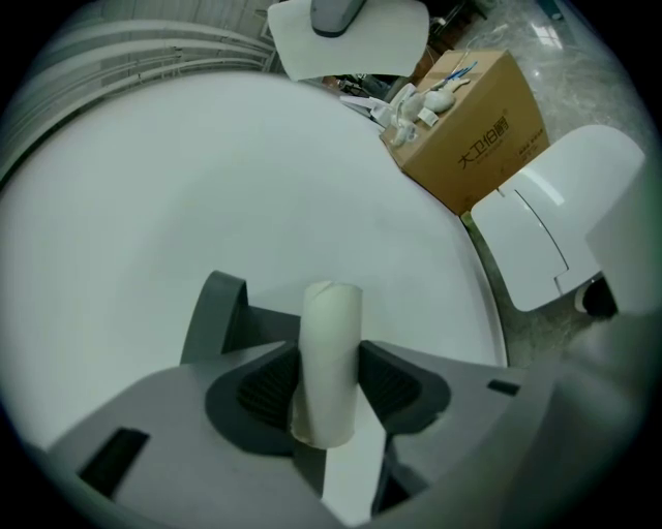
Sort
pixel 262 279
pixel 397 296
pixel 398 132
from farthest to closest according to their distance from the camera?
pixel 398 132, pixel 397 296, pixel 262 279

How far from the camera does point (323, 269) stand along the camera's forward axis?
0.22 m

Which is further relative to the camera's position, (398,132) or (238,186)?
(398,132)

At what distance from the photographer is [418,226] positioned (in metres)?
0.42

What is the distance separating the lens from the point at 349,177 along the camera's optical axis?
371mm

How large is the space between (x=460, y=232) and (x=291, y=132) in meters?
0.80

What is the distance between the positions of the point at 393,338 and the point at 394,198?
1.261 feet

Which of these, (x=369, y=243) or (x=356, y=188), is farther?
(x=356, y=188)

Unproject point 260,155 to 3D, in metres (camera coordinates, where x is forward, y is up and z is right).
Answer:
(0.276, 0.235, -0.152)

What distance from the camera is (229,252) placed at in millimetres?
175

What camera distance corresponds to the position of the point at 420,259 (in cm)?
34.8

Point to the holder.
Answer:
(218, 309)

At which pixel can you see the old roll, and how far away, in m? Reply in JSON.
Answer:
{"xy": [331, 351], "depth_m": 0.089}

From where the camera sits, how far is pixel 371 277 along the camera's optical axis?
256mm

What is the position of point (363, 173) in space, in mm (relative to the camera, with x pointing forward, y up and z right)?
(420, 274, 96)

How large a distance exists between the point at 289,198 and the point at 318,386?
26.6cm

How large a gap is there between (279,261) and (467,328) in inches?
19.49

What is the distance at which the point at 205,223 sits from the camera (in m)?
0.17

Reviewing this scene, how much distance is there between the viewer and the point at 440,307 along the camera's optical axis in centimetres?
30.9
